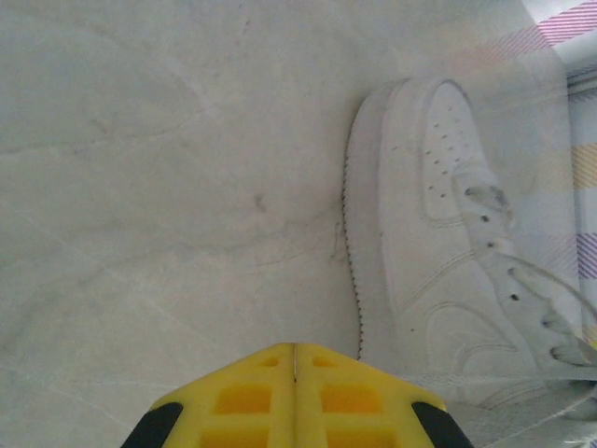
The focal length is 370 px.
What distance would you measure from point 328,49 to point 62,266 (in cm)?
18.3

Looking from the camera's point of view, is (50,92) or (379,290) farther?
(379,290)

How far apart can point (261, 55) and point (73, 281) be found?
0.134 meters

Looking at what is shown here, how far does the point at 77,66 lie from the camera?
127 mm

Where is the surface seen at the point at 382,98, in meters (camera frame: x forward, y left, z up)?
(0.215, -0.053, 0.075)

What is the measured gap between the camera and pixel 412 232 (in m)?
0.189

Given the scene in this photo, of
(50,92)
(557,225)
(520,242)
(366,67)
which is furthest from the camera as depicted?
(557,225)

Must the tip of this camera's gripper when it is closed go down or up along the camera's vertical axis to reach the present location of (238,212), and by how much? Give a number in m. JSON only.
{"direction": "up", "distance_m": 0.041}

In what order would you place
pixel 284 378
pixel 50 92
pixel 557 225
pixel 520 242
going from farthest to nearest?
pixel 557 225 > pixel 520 242 > pixel 50 92 > pixel 284 378

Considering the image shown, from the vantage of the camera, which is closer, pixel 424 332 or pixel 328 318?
pixel 424 332

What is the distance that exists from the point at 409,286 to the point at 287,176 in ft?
0.279

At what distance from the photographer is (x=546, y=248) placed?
517 millimetres

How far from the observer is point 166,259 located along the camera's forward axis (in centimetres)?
14.4

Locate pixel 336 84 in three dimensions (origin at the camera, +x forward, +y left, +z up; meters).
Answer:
(0.222, -0.026, 0.085)

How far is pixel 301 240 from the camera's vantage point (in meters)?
0.194

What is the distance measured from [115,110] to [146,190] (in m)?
0.031

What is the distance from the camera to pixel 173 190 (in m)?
0.148

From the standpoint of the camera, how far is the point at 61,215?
0.396 feet

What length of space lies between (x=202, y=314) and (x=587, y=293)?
817 millimetres

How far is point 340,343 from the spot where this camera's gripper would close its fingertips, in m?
0.124

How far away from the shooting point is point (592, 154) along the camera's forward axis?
0.708m

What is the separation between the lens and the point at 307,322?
193mm

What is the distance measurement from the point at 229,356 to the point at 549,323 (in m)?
0.149

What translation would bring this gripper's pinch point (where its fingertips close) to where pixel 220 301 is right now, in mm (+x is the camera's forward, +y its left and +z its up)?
(66, 32, 2)

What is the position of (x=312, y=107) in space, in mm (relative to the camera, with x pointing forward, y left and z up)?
(207, -11, 66)

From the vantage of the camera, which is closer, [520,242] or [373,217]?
[373,217]

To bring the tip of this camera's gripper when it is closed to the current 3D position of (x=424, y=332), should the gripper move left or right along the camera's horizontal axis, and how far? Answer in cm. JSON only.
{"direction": "right", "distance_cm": 6.6}
